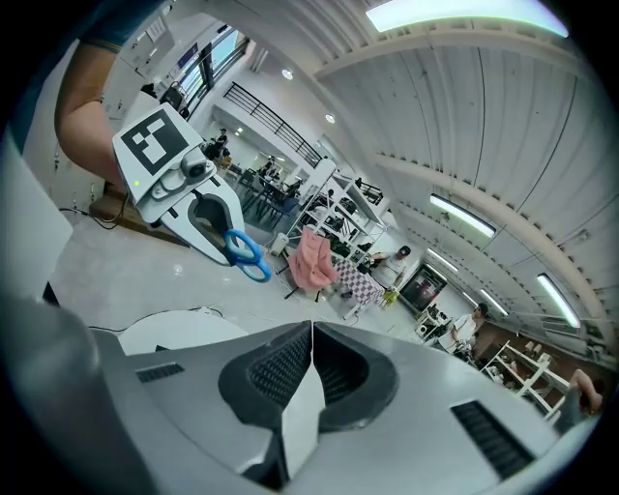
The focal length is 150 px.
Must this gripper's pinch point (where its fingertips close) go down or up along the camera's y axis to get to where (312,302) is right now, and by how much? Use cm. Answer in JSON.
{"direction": "down", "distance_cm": 80.0}

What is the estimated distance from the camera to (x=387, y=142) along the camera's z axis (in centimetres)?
226.4

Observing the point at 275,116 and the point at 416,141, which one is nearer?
the point at 416,141

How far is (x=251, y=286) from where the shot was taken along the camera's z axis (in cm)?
176.3

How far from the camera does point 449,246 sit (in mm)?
3723

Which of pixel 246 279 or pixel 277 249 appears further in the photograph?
pixel 277 249

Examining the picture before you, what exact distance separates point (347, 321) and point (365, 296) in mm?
587

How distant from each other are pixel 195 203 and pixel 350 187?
2730 mm

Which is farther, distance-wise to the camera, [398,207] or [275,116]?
[275,116]

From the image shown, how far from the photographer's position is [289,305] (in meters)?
1.897

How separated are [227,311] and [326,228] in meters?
2.032

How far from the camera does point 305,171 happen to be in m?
8.562

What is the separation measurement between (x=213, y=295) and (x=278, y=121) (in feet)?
28.819

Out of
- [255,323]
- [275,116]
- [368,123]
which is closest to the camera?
[255,323]

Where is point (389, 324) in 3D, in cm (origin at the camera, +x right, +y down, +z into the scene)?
(215.3, 209.1, 359.6)

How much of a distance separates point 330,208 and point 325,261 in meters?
0.910

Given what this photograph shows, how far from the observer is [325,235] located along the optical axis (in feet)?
9.702

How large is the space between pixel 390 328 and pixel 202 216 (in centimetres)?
444.9

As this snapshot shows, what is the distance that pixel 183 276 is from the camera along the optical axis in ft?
3.906

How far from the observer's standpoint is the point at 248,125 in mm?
5679

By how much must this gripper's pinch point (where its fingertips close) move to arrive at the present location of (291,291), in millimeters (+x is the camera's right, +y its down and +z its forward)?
(-317, 590, 2104)

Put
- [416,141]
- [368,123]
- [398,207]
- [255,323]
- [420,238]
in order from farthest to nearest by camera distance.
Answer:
[420,238] → [398,207] → [368,123] → [416,141] → [255,323]

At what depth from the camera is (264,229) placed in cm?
284.0

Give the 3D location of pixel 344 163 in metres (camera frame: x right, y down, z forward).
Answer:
(2.263, -6.055, 9.329)

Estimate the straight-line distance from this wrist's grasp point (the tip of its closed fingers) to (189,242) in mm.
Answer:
153

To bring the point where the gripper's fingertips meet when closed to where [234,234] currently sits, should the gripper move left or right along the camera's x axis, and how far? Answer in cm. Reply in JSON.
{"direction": "left", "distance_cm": 8.4}

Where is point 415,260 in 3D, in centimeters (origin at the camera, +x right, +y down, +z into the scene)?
(419.7, 43.2, 528.2)
